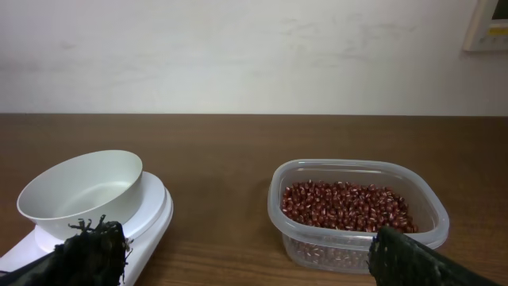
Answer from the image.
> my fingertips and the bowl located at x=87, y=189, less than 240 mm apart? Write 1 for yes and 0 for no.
0
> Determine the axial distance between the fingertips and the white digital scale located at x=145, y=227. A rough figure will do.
roughly 145 mm
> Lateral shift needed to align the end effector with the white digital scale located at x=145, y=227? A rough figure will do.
left: 118 mm
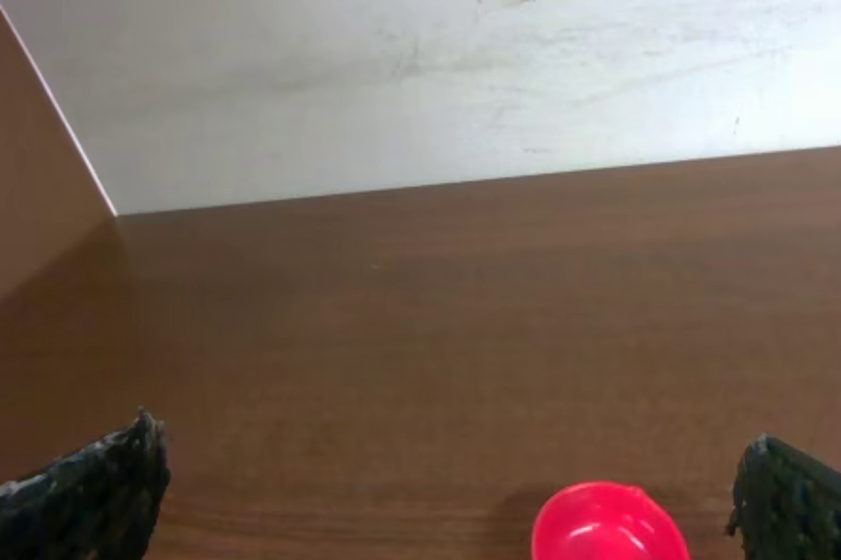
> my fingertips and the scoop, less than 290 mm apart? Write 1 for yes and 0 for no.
1
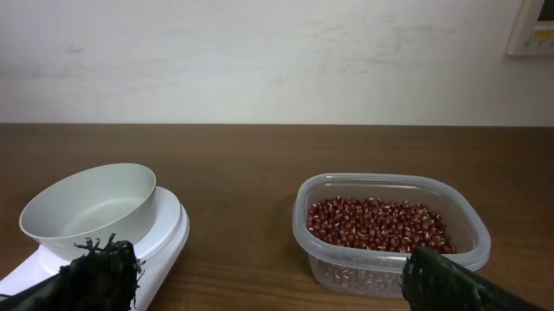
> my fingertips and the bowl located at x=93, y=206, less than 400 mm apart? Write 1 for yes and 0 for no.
1
